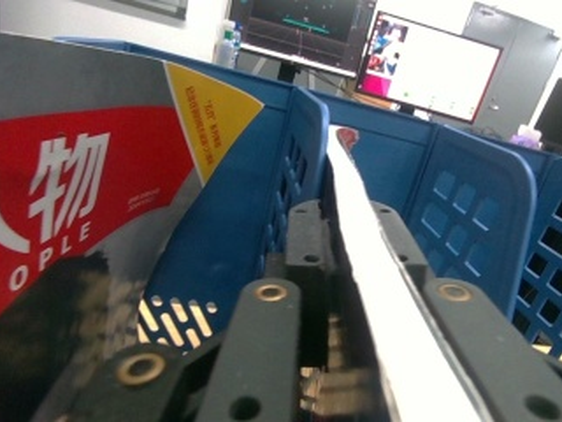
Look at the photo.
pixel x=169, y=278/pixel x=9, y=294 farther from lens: Pixel x=169, y=278
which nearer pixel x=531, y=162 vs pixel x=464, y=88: Pixel x=531, y=162
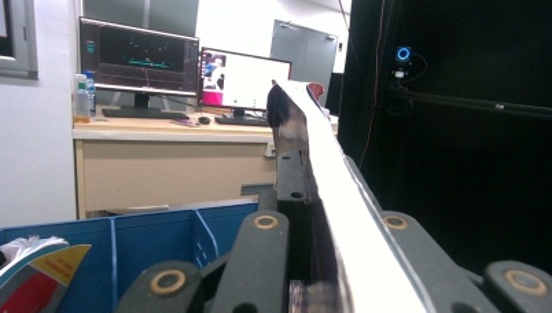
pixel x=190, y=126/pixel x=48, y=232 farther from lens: Pixel x=190, y=126
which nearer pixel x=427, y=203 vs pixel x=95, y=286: Pixel x=95, y=286
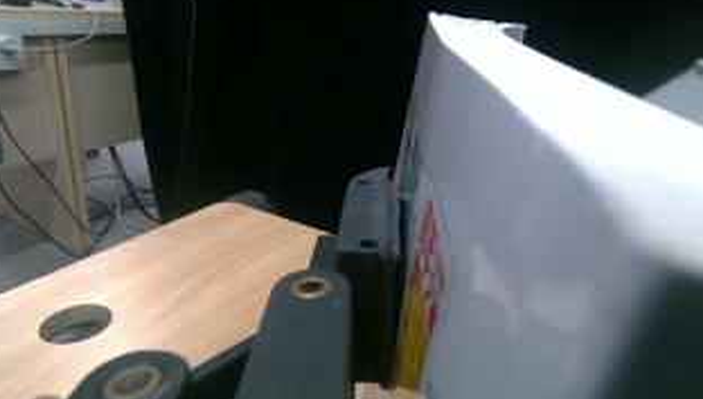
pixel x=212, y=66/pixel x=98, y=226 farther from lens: Pixel x=98, y=226
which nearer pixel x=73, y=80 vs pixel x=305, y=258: Pixel x=305, y=258
